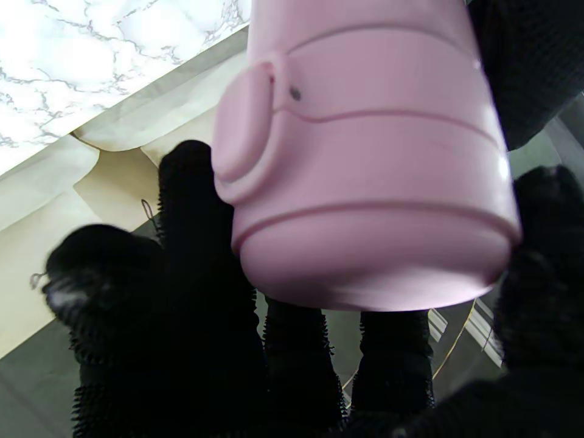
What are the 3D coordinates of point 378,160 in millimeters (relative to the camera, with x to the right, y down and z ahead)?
(17, -11, 65)

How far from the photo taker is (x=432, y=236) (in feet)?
0.206

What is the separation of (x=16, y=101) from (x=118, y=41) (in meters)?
0.106

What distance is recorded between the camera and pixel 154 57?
1.305ft

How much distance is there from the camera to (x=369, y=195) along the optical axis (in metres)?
0.064

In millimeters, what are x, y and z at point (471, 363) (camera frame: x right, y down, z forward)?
(392, 315, 709)

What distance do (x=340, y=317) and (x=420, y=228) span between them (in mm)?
642

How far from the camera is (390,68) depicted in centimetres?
6.9

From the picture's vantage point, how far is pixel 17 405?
445mm

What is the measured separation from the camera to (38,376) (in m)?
0.461

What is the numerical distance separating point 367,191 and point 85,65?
367 mm

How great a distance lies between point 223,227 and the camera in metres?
0.083

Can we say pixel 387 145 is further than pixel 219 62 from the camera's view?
No

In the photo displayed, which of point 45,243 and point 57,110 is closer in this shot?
point 57,110

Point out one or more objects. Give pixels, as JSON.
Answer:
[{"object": "round push button", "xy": [239, 122]}]

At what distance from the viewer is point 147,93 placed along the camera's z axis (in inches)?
22.33

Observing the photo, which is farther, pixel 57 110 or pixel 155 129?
pixel 155 129

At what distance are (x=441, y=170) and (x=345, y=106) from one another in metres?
0.023
